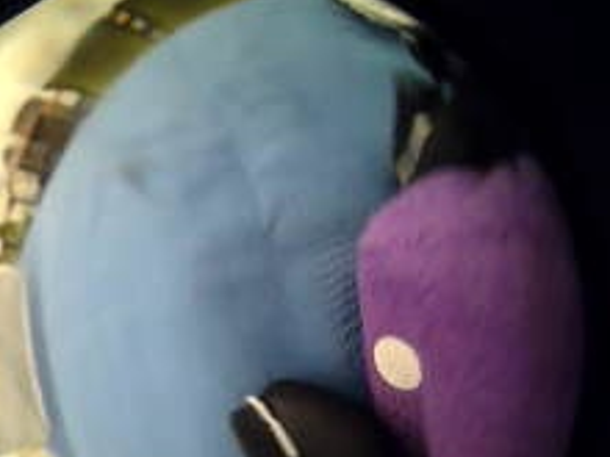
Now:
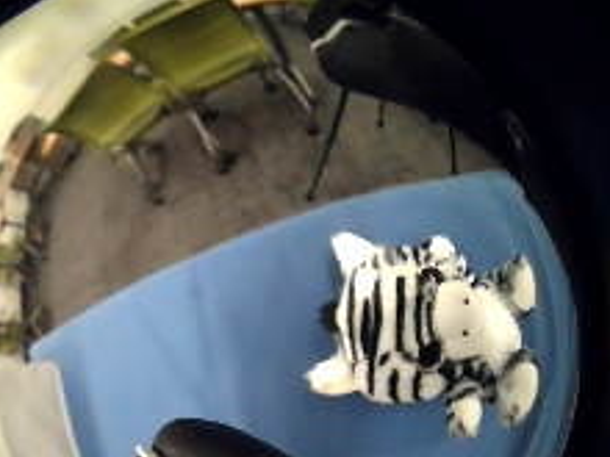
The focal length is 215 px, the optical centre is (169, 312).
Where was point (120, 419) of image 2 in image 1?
[79, 314]
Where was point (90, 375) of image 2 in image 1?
[52, 266]
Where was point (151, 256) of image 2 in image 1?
hidden
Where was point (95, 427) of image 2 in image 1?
[57, 349]
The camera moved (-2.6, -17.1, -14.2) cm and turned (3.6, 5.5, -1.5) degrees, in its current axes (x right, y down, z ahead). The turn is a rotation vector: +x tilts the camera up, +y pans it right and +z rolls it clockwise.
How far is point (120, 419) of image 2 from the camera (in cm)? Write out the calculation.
Same point in image 1: (79, 314)
Lens distortion: too large to triangulate
Depth by eye ≈ 33.7 cm
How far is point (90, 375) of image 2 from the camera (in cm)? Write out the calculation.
Same point in image 1: (52, 266)
Lens distortion: too large to triangulate
Depth by eye ≈ 39.0 cm
